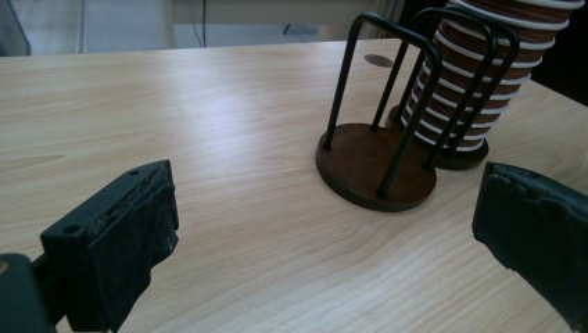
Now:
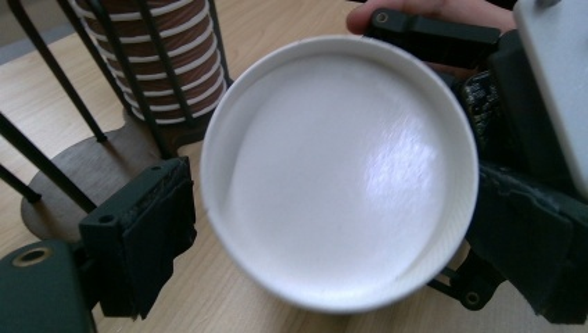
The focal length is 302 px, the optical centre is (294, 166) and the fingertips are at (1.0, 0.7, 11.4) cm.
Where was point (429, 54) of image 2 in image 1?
out of view
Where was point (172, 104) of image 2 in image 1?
[440, 129]
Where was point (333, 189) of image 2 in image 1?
out of view
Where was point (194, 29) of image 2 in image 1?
[504, 87]
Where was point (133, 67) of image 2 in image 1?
[437, 87]
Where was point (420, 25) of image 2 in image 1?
out of view
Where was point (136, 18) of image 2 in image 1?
[477, 59]
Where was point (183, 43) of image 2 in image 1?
[490, 92]
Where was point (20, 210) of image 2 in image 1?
[318, 144]
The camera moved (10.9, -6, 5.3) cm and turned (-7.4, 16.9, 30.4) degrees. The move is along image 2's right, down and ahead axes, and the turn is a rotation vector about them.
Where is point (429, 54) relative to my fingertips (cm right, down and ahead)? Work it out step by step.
Same point in image 1: out of view, so can't triangulate
Estimated depth ≈ 13.6 cm
Right of the camera = (x - centre x) · depth / focal length = (429 - 294) · 13.6 / 302 = 6.1 cm
Down from the camera = (y - centre y) · depth / focal length = (54 - 166) · 13.6 / 302 = -5.0 cm
Offset = (right, down, depth) - fingertips = (6.1, -5.0, 13.6) - (1.0, 0.7, 11.4) = (5.1, -5.7, 2.2) cm
Between the fingers? no
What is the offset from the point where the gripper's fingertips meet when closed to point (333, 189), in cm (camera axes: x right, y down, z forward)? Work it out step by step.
Same point in image 1: out of view, so can't triangulate
Estimated depth ≈ 7.9 cm
Right of the camera = (x - centre x) · depth / focal length = (333 - 294) · 7.9 / 302 = 1.0 cm
Down from the camera = (y - centre y) · depth / focal length = (189 - 166) · 7.9 / 302 = 0.6 cm
Offset = (right, down, depth) - fingertips = (1.0, 0.6, 7.9) - (1.0, 0.7, 11.4) = (0.0, -0.1, -3.5) cm
Between the fingers? maybe
